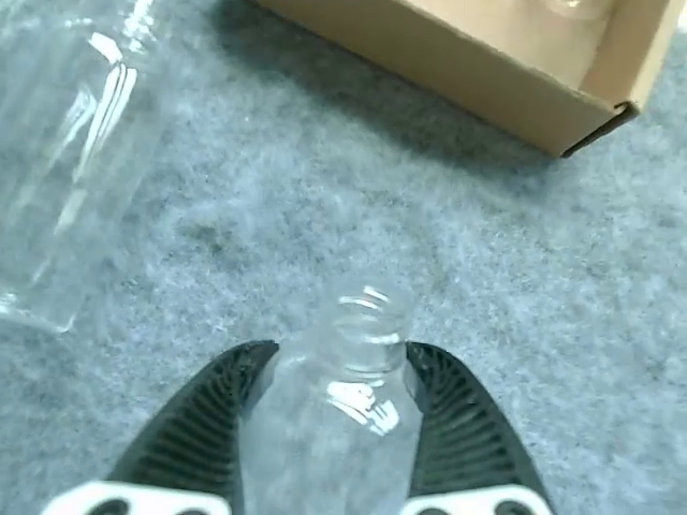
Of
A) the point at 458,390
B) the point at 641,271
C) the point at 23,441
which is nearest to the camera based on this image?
the point at 458,390

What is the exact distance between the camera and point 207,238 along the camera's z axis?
0.556 ft

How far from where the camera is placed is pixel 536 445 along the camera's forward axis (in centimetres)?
16.8

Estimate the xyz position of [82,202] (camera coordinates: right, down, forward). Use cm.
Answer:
(-9.4, -1.9, 16.7)

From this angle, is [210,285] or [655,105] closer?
[210,285]

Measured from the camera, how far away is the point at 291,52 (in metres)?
0.186

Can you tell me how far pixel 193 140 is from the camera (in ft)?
0.576

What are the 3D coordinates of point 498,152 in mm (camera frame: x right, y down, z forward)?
(55, -41, 187)

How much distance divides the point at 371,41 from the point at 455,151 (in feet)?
0.166

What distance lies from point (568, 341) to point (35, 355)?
0.595 ft

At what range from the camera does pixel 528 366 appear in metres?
0.173

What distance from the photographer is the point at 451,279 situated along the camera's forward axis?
17.6 centimetres

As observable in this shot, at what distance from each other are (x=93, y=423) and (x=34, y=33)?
141 mm

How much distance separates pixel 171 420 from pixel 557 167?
164mm

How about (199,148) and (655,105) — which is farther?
(655,105)

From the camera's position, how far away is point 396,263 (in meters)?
0.175

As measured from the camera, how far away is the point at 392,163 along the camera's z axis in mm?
182

